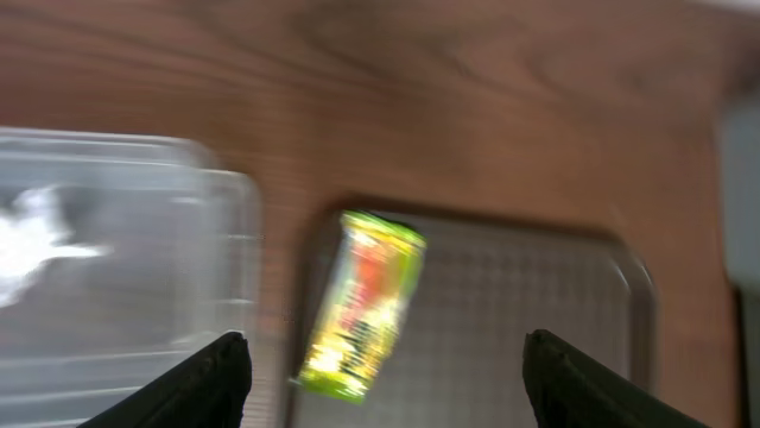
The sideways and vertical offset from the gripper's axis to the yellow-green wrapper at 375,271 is 0.2 inches to the left and 3.6 inches down.
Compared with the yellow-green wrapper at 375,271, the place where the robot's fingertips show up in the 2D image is lower.
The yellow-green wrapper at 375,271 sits 7.5 inches from the gripper's fingertips.
